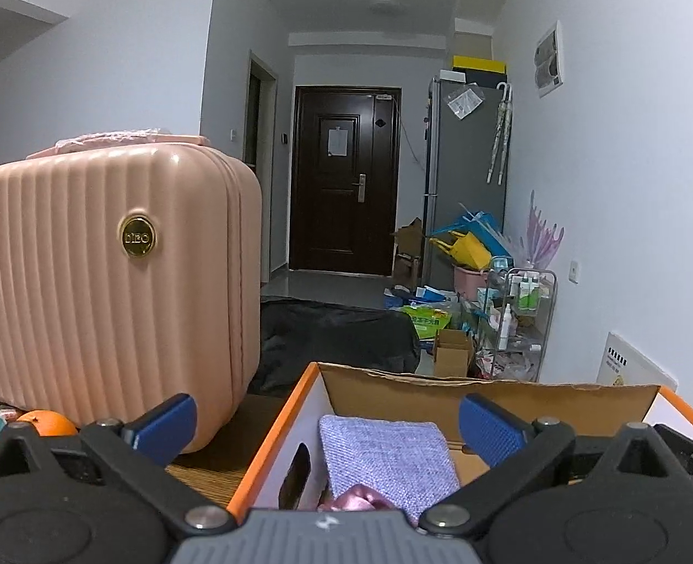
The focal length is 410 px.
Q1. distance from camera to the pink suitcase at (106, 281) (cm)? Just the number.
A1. 24.2

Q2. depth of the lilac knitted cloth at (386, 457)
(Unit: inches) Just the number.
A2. 9.6

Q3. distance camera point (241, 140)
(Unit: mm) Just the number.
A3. 3040

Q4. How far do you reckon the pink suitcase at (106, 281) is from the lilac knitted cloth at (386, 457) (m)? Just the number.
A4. 0.218

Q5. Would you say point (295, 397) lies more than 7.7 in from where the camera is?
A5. yes

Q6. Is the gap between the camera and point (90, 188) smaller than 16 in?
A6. yes

